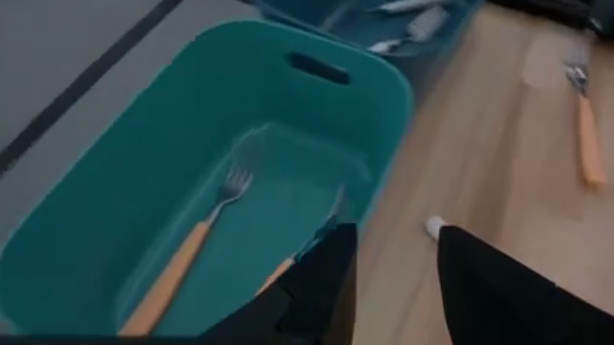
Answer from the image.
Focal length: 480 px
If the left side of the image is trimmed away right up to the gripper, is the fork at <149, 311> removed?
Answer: yes
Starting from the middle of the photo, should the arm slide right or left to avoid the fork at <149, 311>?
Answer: right
